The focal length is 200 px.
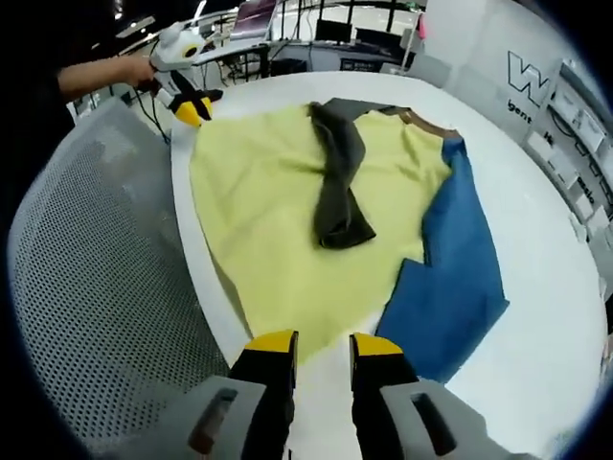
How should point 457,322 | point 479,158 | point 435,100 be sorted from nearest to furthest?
1. point 457,322
2. point 479,158
3. point 435,100

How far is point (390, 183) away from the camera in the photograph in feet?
0.702

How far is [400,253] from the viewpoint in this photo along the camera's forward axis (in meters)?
0.166

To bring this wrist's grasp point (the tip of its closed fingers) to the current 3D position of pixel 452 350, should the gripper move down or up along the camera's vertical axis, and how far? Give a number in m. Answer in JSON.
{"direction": "down", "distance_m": 0.030}

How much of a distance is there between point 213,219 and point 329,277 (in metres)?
0.121

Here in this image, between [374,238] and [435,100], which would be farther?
[435,100]

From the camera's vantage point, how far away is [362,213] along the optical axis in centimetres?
18.7

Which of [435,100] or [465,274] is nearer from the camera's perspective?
[465,274]

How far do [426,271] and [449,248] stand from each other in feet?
0.119

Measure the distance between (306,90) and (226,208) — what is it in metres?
0.396

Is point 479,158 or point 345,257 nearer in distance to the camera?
point 345,257

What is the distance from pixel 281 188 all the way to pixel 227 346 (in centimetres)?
15.3

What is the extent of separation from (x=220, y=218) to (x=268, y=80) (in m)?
0.535

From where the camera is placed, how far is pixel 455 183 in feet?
0.606

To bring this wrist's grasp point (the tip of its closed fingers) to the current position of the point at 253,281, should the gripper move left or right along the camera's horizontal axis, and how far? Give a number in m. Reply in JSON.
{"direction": "left", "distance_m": 0.060}

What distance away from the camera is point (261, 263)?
15.4 cm

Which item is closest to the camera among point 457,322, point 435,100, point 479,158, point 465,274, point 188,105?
point 457,322

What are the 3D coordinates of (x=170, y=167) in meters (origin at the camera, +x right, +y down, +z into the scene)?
(-0.226, -0.111, 0.235)

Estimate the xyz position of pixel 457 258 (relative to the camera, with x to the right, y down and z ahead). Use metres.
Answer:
(0.135, 0.018, 0.162)

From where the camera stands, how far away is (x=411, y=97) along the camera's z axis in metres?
0.462

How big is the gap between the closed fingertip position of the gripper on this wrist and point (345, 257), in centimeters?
5.4

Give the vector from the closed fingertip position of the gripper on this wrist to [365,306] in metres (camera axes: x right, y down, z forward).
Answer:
(0.024, -0.006, 0.013)

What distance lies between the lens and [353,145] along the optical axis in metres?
0.206

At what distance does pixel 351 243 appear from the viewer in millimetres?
164

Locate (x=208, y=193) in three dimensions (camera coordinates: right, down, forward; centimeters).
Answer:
(-11.8, -5.0, 19.3)

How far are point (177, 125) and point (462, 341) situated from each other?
0.564 m

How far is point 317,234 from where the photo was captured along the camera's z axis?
169 millimetres
